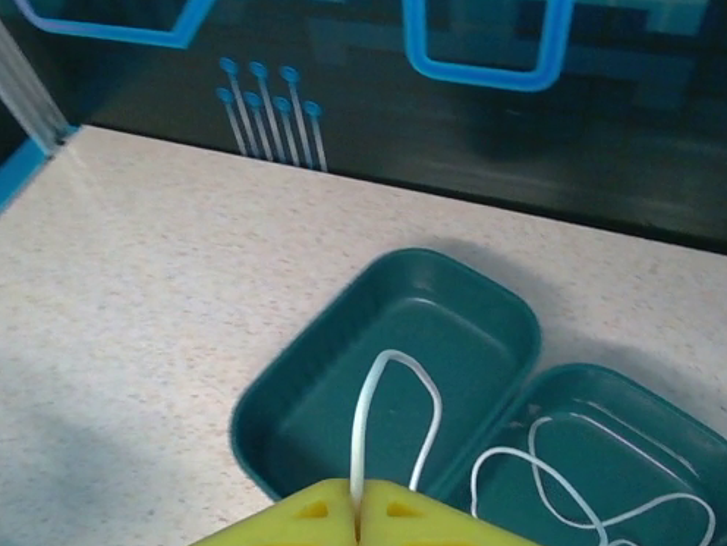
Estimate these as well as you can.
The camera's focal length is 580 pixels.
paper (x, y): no paper visible
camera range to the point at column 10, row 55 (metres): 0.72
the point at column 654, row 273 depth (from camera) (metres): 0.55
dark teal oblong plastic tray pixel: column 701, row 454
